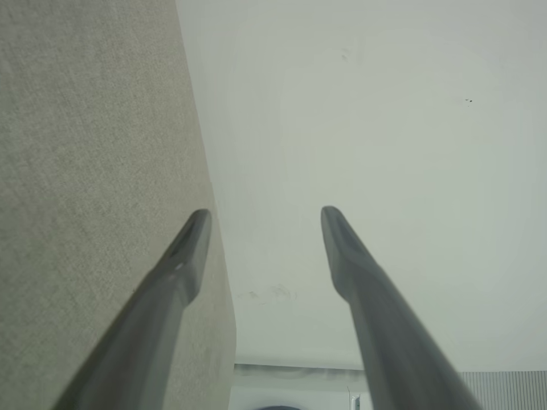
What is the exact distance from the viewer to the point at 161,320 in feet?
0.22

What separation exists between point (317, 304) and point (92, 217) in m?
0.91

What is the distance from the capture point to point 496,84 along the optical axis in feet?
1.79

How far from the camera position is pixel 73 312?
0.547 ft

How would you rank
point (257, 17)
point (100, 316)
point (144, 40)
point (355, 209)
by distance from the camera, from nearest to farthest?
point (100, 316)
point (144, 40)
point (257, 17)
point (355, 209)

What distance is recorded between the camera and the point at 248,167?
678 mm

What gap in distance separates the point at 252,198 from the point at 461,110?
0.52 meters

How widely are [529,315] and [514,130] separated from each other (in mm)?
682

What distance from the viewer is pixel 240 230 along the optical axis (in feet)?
2.62

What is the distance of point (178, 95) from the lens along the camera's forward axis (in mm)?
306

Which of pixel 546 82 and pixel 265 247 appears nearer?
pixel 546 82

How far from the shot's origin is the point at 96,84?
0.18 metres

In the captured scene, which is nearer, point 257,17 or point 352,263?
point 352,263

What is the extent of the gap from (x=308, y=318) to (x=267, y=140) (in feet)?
2.31

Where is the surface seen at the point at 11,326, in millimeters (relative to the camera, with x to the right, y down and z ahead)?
(-126, 59, 131)

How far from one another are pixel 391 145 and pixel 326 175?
163mm

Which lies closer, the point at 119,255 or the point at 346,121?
the point at 119,255

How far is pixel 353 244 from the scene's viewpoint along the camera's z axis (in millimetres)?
84

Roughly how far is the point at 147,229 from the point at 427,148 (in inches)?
24.63

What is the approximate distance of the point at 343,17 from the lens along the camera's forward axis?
489 mm

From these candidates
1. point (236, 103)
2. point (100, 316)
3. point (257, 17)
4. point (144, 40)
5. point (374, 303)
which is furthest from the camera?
point (236, 103)

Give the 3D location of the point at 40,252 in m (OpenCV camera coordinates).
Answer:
(-0.122, 0.025, 0.144)

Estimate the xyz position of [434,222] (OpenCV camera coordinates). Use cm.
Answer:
(44.3, 4.9, 75.4)
